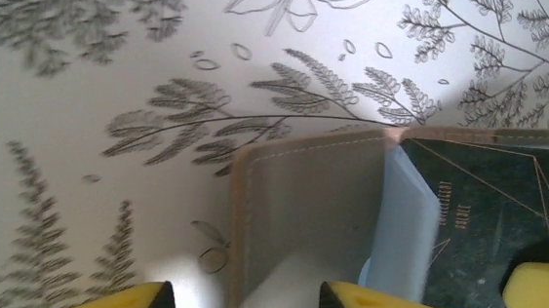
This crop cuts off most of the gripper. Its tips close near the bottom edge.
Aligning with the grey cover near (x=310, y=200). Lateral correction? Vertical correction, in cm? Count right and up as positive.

1.9, 1.2

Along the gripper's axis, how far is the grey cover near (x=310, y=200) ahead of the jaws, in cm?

2.7

